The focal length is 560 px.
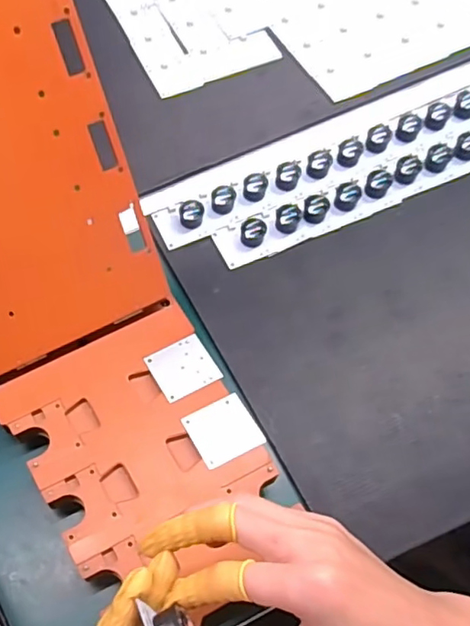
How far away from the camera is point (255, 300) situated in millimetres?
509

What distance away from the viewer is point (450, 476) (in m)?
0.44

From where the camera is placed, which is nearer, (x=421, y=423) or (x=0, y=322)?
(x=0, y=322)

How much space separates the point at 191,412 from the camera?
414 millimetres

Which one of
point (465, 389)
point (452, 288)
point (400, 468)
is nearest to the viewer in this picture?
point (400, 468)

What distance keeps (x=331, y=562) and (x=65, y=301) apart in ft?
0.89

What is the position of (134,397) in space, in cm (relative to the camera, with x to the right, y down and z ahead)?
(-7.8, 6.8, 41.6)

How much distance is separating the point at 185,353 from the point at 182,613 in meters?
0.22

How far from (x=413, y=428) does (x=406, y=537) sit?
0.09m

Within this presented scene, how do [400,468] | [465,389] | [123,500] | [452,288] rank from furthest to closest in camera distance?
[452,288] → [465,389] → [400,468] → [123,500]

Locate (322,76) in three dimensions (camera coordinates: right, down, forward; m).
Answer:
(0.079, -0.227, 0.667)

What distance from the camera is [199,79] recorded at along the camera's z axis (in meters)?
0.65

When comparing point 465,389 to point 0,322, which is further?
point 465,389

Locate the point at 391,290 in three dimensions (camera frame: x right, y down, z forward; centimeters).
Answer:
(13.1, -1.0, 53.8)

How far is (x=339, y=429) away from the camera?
1.486 ft

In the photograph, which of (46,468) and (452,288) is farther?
(452,288)

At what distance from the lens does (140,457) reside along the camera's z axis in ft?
1.28

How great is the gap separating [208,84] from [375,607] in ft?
1.79

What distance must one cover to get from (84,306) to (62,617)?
233mm

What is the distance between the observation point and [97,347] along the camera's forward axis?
0.43 m

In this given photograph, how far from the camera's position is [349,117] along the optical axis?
0.64 meters

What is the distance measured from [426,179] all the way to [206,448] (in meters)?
0.35

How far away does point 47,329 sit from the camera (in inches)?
16.25
